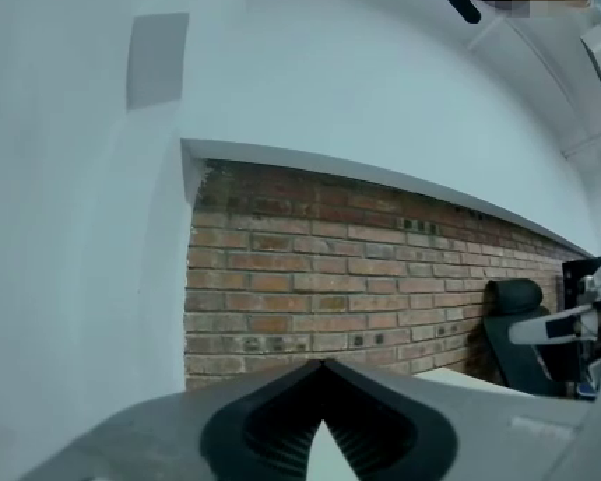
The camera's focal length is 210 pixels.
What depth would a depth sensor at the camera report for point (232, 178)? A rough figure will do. 0.63 m.
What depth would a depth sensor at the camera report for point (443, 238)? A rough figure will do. 0.76 m.
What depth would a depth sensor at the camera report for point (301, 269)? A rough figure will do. 0.61 m.
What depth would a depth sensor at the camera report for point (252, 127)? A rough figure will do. 0.51 m.
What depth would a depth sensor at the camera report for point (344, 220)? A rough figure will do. 0.68 m.
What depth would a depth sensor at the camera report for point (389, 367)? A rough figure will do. 0.59 m.
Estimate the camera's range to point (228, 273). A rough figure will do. 0.57 m.
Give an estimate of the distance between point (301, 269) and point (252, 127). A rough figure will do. 0.41 m.
